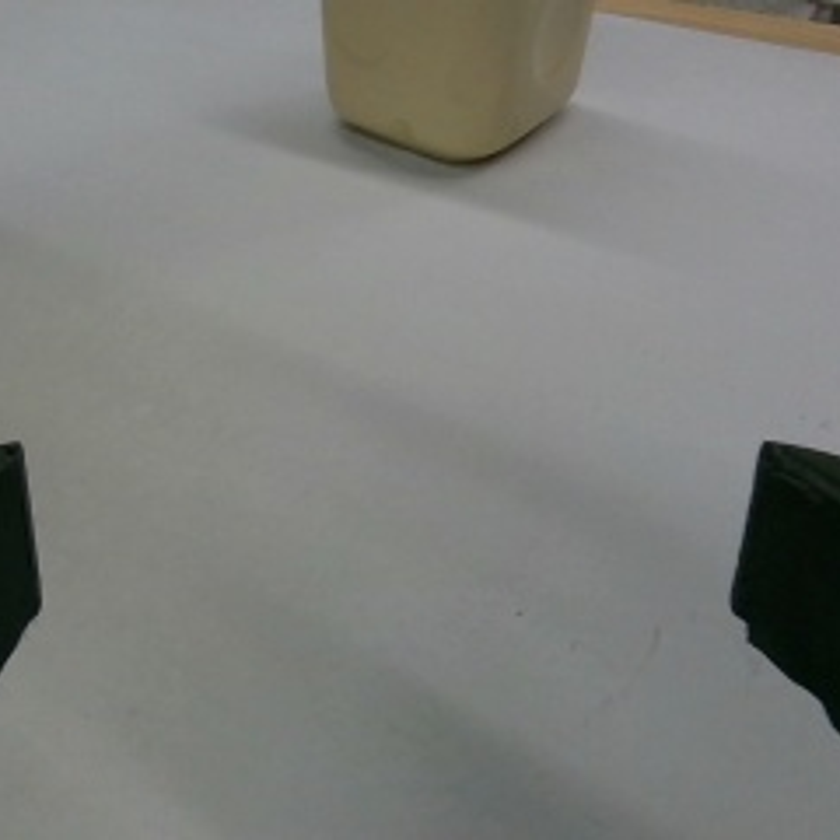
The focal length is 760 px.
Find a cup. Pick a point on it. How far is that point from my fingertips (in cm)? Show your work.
Where the fingertips would meet: at (376, 478), depth ≈ 11.2 cm
Cup: at (460, 71), depth ≈ 25.1 cm
Ahead = object depth − fingertip depth = 25.1 − 11.2 = 13.9 cm
Right of the fingertips ≈ 3.9 cm
Down from the fingertips ≈ -12.4 cm
Distance = √(ahead² + right² + down²) = √(13.9² + 3.9² + (-12.4)²) = 19.0 cm
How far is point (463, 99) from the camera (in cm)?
25.7
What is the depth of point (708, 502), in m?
0.173
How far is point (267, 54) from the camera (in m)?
0.369
